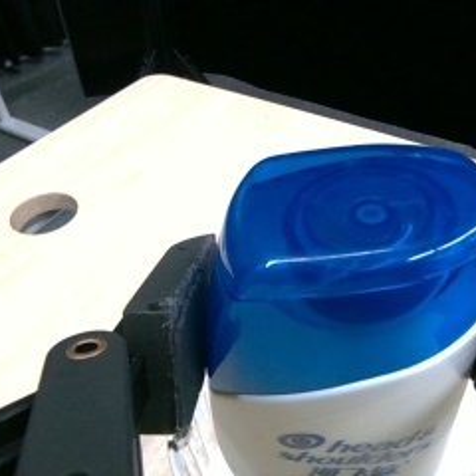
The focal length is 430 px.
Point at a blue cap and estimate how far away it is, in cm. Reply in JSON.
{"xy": [361, 233], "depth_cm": 6.9}
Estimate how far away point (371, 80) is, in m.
1.105
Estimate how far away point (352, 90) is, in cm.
115.4
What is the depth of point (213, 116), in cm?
45.1
